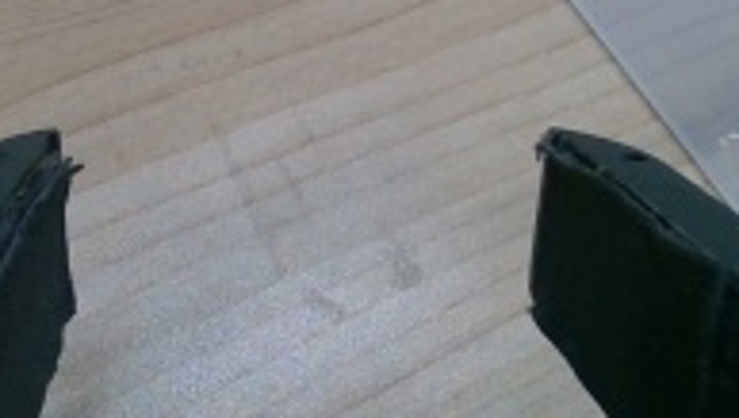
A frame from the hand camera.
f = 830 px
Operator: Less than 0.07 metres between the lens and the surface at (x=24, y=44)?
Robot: No.
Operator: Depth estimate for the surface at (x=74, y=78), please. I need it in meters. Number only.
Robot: 0.151
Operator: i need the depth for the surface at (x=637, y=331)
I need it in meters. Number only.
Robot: 0.088
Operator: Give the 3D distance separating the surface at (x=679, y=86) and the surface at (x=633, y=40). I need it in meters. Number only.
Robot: 0.013
